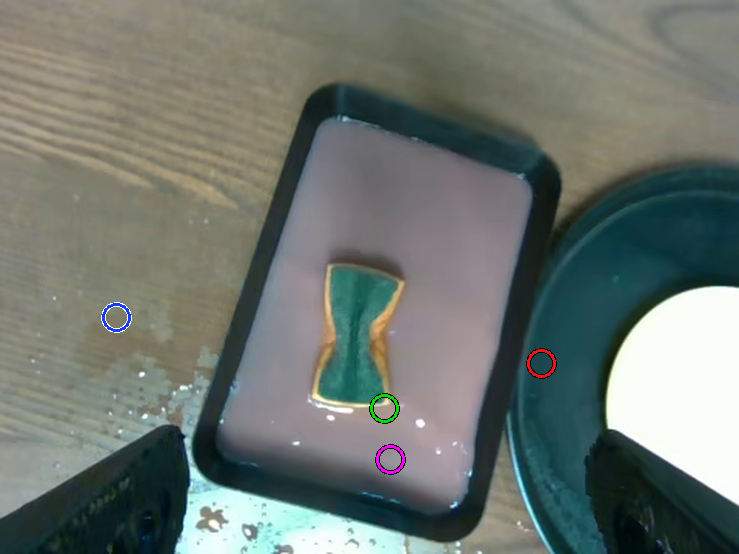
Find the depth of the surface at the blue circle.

13.6 inches.

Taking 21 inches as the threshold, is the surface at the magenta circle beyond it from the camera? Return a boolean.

False

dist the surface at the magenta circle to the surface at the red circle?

5.0 inches.

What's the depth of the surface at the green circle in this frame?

13.7 inches.

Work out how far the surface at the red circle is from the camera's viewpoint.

14.0 inches.

